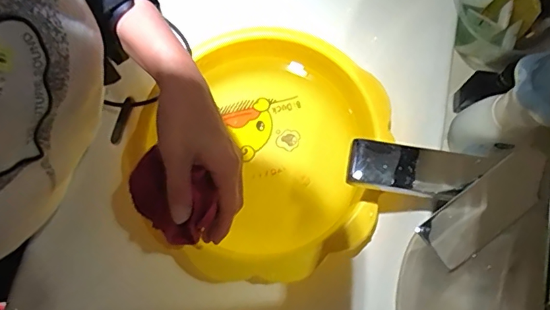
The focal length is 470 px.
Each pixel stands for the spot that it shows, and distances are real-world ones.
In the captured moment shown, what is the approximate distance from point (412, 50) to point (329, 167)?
176 millimetres

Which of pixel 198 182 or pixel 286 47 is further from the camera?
pixel 286 47

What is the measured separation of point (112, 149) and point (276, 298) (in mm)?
262

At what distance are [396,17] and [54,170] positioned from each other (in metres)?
0.426

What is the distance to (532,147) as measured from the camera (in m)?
0.479

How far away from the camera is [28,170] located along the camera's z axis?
0.338 m

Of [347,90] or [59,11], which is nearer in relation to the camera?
[59,11]

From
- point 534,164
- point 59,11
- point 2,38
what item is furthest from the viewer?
point 534,164

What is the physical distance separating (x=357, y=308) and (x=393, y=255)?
0.070 meters

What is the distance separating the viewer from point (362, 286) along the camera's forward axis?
51.8cm

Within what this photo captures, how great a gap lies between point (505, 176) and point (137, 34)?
411 mm

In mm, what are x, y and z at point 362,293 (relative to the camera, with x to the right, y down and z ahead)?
(96, 153, 514)

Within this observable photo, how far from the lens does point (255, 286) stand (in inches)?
21.80

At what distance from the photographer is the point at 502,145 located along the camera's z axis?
50.3cm

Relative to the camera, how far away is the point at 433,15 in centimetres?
54.6

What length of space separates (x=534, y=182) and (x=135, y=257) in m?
0.450

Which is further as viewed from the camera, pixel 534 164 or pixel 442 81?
pixel 442 81

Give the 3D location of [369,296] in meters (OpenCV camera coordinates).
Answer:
(0.102, 0.153, 0.505)

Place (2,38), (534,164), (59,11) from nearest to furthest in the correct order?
(2,38), (59,11), (534,164)

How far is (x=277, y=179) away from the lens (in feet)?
1.933

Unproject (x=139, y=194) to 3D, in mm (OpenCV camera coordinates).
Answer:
(-122, 35, 420)

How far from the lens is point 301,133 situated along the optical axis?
604 millimetres

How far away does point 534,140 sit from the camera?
47.2cm
